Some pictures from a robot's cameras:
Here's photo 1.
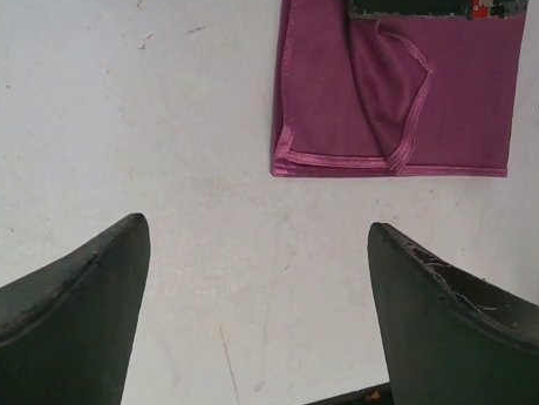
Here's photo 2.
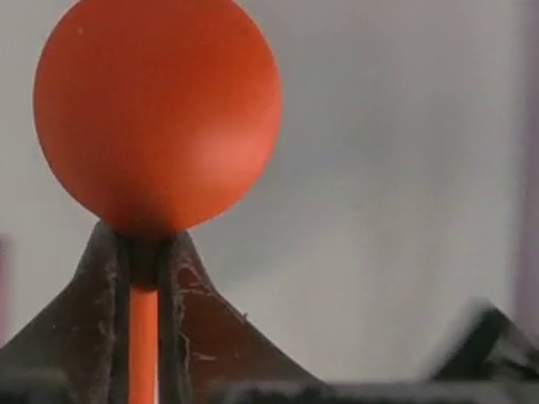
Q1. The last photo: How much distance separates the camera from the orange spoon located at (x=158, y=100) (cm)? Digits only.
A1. 11.1

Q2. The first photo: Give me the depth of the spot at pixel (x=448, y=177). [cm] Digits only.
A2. 42.9

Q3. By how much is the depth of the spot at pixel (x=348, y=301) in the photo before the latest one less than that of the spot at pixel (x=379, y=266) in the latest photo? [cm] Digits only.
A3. 25.5

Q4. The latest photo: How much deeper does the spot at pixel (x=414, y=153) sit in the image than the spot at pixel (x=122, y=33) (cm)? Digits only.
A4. 56.9

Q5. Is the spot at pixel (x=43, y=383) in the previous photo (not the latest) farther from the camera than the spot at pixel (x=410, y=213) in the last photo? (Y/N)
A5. N.

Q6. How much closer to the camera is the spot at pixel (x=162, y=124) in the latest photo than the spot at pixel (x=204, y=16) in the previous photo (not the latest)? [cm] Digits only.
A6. 17.4

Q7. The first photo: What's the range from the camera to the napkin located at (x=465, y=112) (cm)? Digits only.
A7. 42.3

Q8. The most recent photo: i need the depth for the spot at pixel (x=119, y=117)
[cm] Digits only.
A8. 11.0

